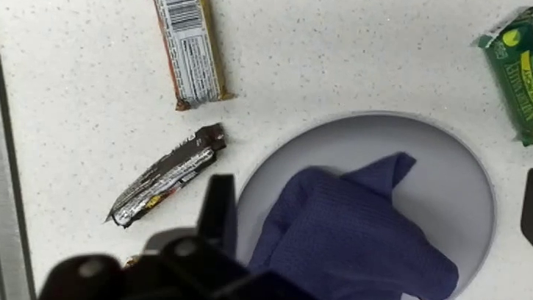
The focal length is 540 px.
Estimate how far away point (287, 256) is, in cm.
48.1
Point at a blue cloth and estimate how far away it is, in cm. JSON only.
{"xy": [351, 241], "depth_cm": 46.8}
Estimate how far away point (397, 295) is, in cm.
51.4
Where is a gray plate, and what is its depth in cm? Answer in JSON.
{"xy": [451, 190], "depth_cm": 52.5}
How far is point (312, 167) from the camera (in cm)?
50.7
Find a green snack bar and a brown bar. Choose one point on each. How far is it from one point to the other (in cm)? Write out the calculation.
Green snack bar: pixel (528, 79), depth ≈ 46.3 cm
Brown bar: pixel (167, 175), depth ≈ 47.7 cm
Difference in the image plane ≈ 32.5 cm
Depth difference = 47.7 − 46.3 = 1.4 cm
Straight-line distance = √(difference in the image plane² + depth difference²) = √(32.5² + 1.4²) = 32.5 cm
